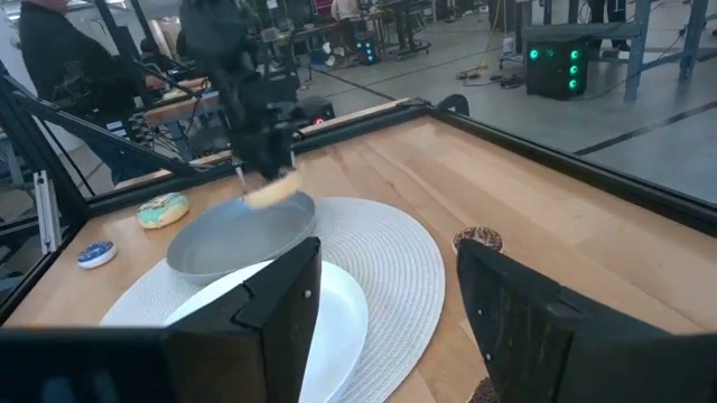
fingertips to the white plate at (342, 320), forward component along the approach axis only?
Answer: 6.2 in
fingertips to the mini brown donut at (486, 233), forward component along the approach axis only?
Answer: 9.3 in
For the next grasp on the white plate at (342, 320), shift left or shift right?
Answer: left
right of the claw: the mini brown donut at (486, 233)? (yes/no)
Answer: yes
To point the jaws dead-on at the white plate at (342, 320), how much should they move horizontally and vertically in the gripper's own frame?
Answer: 0.9 in to the left; 5.9 in down
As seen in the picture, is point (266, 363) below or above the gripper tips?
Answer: below
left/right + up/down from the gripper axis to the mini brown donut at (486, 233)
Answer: 4.7 in to the right; 4.2 in down
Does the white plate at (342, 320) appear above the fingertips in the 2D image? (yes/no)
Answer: no
